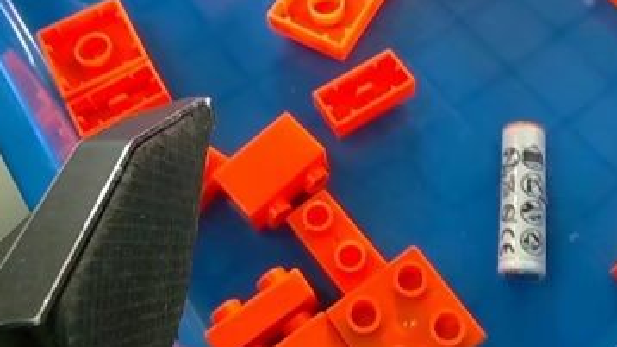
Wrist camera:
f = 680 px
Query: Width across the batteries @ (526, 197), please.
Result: I'd say 13 mm.
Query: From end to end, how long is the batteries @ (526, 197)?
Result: About 45 mm, I think.
